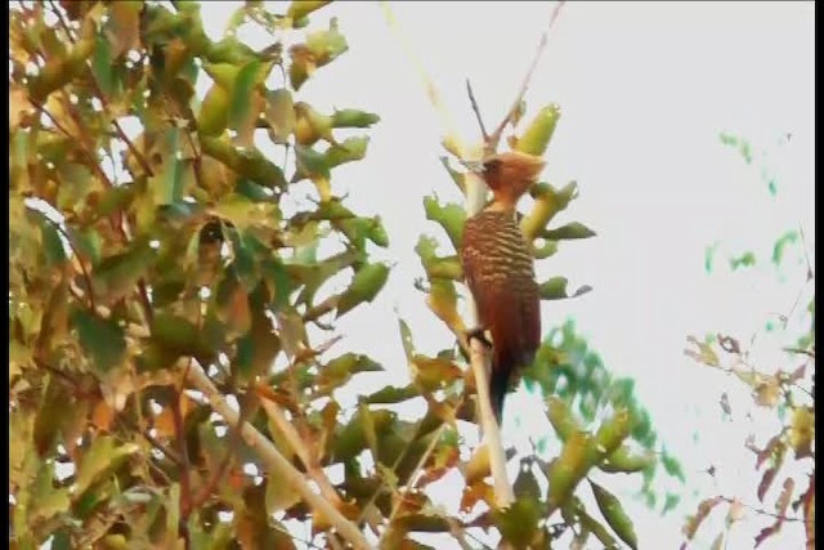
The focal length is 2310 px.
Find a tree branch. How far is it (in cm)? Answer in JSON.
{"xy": [301, 451], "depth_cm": 204.8}
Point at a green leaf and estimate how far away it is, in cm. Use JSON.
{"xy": [243, 161], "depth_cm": 203.3}
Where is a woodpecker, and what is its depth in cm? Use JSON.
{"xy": [504, 271], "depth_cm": 210.9}
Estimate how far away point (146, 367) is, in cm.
197.3
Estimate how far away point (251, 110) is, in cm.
200.8
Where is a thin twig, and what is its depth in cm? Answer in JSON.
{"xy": [183, 455], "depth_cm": 208.4}
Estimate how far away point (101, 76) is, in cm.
198.7
